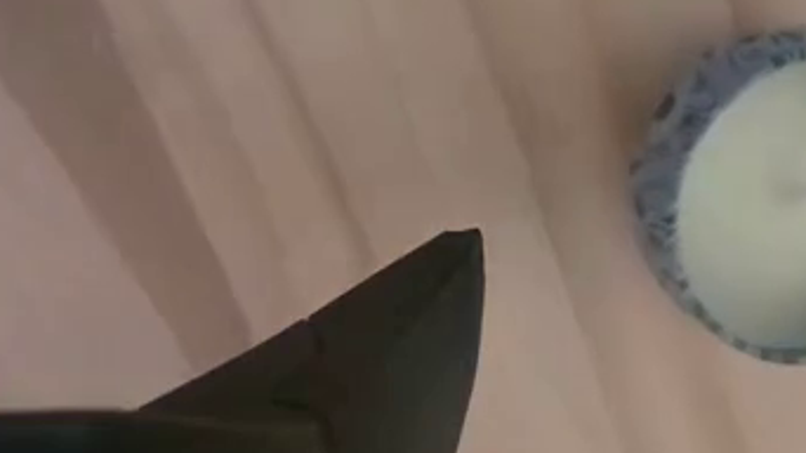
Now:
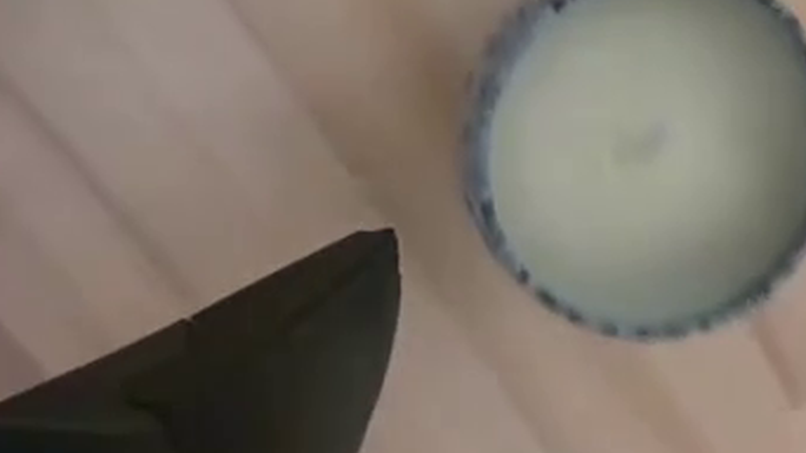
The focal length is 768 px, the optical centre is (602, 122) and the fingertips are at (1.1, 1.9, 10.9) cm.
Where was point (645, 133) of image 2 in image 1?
out of view
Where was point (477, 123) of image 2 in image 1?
[679, 144]
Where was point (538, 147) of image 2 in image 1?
[722, 176]
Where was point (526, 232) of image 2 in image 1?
[693, 246]
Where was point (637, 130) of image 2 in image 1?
[802, 180]
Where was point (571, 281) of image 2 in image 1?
[717, 297]
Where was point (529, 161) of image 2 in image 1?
[713, 186]
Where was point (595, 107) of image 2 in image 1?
[776, 153]
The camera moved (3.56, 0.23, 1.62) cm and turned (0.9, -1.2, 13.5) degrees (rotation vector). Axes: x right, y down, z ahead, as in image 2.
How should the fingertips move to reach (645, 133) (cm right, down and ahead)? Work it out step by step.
Same point in image 1: out of view, so can't triangulate
Depth by eye ≈ 12.6 cm
Right of the camera = (x − centre x) × depth / focal length = (645 − 602) × 12.6 / 768 = 0.7 cm
Down from the camera = (y − centre y) × depth / focal length = (133 − 122) × 12.6 / 768 = 0.2 cm
From the fingertips = (right, down, depth) − fingertips = (0.7, 0.2, 12.6) − (1.1, 1.9, 10.9) = (-0.4, -1.7, 1.7) cm
Would the fingertips close on that exact spot? no
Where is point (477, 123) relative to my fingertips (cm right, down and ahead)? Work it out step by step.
Same point in image 1: (679, 144)
Lens distortion: small
Corrected for the turn = (679, 144) rotated by (-0.9, 1.2, -13.5) degrees = (700, 136)
Parallax in x = 700 − 477 = 223 px
Pixels from centre = 700 − 602 = 98 px
Depth = (focal length × move right − pixels from centre × move ahead) / parallax = (768 × 3.56 − 98 × 1.62) / 223 = (2734.08 − 158.76) / 223 = 2575.32 / 223 = 11.5 cm
Right of the camera = (x − centre x) × depth / focal length = (477 − 602) × 11.5 / 768 = -1.9 cm
Down from the camera = (y − centre y) × depth / focal length = (123 − 122) × 11.5 / 768 = 0.0 cm
From the fingertips = (right, down, depth) − fingertips = (-1.9, 0.0, 11.5) − (1.1, 1.9, 10.9) = (-3.0, -1.9, 0.6) cm
Would the fingertips close on that exact spot? maybe
